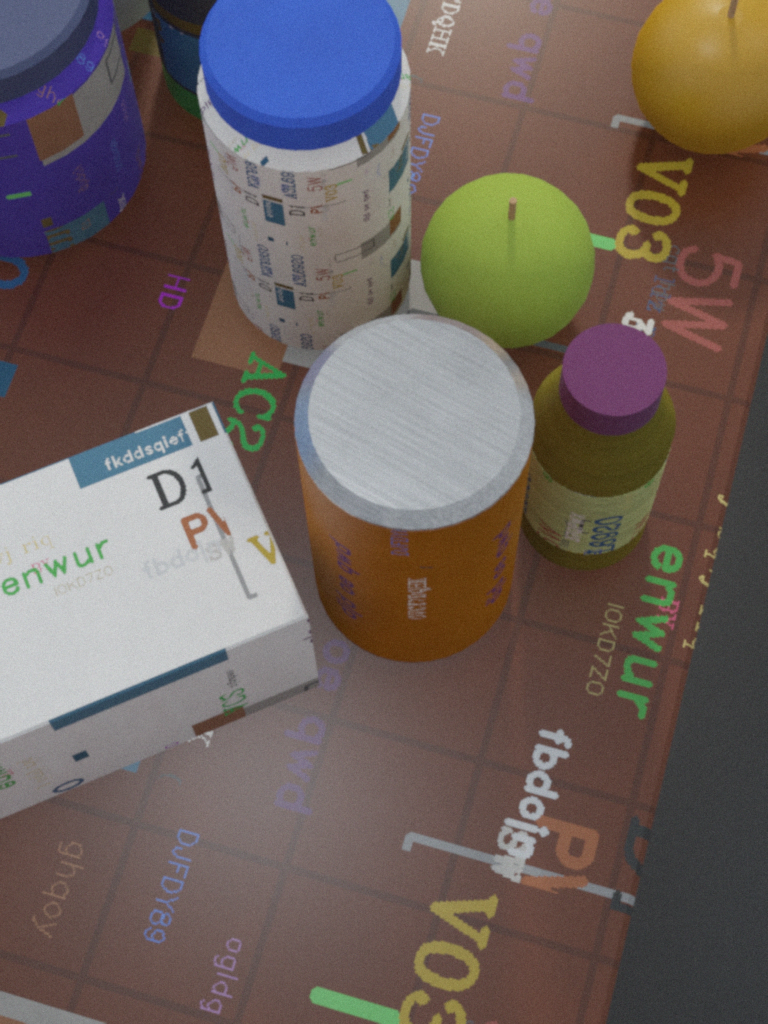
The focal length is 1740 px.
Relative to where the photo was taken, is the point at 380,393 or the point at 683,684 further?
the point at 683,684

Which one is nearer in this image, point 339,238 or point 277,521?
point 339,238

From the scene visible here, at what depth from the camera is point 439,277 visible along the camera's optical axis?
0.586m

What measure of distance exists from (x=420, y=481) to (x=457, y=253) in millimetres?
138

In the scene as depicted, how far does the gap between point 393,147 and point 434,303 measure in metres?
0.081

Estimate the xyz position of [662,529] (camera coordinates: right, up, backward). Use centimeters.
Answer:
(9.5, -0.6, -59.2)

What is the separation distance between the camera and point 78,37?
21.96 inches

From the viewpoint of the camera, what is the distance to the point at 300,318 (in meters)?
0.595

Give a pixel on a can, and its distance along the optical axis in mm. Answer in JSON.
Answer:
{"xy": [414, 483], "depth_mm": 466}

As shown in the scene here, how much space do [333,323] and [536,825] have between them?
0.183m

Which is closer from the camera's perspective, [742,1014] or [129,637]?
[129,637]

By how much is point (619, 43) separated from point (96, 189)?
0.212 m

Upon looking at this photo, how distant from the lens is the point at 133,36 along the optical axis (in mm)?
677

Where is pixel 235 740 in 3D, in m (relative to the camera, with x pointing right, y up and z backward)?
(-0.048, -0.074, -0.565)

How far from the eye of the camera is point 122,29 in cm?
67.7

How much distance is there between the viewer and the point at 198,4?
59.6 cm

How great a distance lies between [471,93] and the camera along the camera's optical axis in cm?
66.4

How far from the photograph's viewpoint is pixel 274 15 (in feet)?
1.678

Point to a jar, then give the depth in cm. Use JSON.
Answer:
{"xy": [310, 161], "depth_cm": 51.2}
